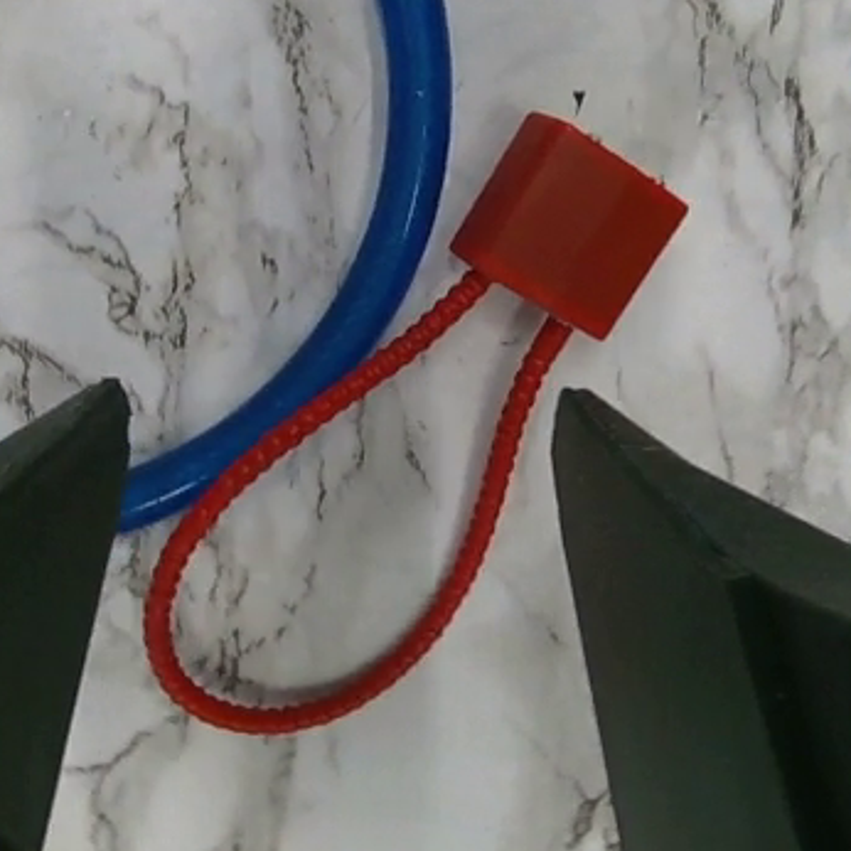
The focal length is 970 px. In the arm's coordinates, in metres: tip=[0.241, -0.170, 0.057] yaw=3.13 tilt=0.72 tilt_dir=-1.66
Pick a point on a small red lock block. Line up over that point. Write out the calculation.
Small red lock block: pixel (569, 227)
Going straight down, the gripper lands at: (336, 363)
Error right in the image ≈ 0.042 m
Error up in the image ≈ 0.026 m
Image right, in the arm's axes = (cos(yaw), sin(yaw)) = (cos(3.13), sin(3.13)) = (-1.000, 0.012)
Image up, in the arm's axes = (-sin(yaw), cos(yaw)) = (-0.012, -1.000)
Move = error right * image right + error up * image up = 0.042 * (-1.000, 0.012) + 0.026 * (-0.012, -1.000) = (-0.042, -0.025) m
Target = tip + move = (0.241, -0.170) + (-0.042, -0.025) = (0.199, -0.195) m
Length of the move = sqrt((-0.042)^2 + (-0.025)^2) = 0.049 m
Lined up before moving (within 0.02 m)? 0.049 >= 0.02, so no
